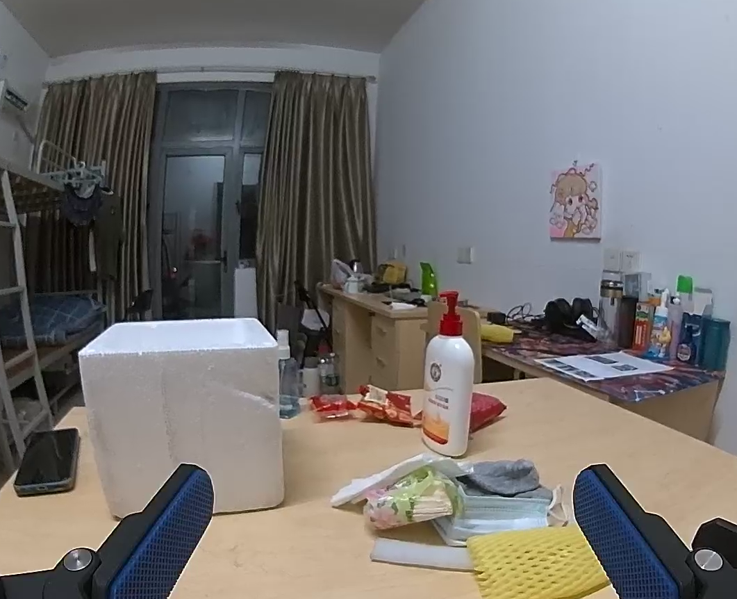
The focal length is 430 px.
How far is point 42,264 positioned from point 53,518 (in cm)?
391.0

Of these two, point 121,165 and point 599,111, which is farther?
point 121,165

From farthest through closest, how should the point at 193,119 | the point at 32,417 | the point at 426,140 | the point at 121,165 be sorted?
the point at 193,119 → the point at 121,165 → the point at 426,140 → the point at 32,417

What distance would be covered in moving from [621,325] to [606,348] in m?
0.127

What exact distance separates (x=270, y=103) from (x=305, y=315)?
2.052 meters

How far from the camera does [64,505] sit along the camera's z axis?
31.5cm

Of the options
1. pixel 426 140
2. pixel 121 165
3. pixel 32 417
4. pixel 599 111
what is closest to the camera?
pixel 599 111

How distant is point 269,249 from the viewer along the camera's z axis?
372.7 cm

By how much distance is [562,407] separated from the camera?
66.2 cm

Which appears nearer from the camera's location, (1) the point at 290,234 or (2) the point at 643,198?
(2) the point at 643,198

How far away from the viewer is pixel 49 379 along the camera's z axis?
240.9 centimetres

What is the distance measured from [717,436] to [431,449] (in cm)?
104.5

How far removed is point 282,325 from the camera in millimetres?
3387

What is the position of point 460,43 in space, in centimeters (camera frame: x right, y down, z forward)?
(56.2, -168.3, 238.3)

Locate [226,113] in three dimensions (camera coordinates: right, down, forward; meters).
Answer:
(-1.366, -1.804, 3.689)

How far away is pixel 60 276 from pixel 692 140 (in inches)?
171.72

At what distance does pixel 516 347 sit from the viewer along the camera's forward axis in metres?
1.159

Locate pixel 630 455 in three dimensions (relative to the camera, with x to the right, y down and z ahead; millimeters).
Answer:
(346, 200, 461)

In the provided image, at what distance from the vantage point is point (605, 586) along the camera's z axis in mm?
235

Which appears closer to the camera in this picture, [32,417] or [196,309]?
[32,417]

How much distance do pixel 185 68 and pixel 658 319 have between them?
4.166m

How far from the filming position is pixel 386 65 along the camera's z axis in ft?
12.193

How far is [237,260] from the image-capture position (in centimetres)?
383.8
